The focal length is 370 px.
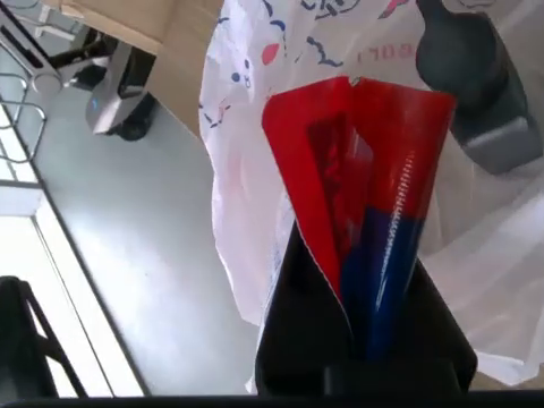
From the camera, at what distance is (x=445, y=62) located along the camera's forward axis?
0.471ft

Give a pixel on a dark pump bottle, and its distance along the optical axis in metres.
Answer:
[476,78], 0.139 metres

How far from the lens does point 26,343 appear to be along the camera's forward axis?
1.502ft

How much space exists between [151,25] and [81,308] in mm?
2014

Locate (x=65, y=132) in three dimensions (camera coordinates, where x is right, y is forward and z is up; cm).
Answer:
(-131.4, 249.5, 46.2)

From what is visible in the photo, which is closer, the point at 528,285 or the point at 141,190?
the point at 528,285

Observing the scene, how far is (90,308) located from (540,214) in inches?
88.01

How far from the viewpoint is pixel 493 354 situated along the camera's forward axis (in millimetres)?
198

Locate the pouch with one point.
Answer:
(368, 170)

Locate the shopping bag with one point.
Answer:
(249, 147)

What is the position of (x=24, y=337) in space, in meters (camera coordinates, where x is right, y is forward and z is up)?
(-0.288, 0.462, -0.156)

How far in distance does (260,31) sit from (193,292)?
1524mm

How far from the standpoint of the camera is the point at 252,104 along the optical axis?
0.198 metres

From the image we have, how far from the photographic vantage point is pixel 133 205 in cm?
191.8

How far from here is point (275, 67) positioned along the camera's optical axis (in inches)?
7.44

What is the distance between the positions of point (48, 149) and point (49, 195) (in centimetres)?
33.2

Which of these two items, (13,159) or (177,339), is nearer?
(177,339)

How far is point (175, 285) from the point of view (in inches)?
65.64

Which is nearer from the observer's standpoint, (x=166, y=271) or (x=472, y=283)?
(x=472, y=283)

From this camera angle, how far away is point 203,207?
5.204 ft
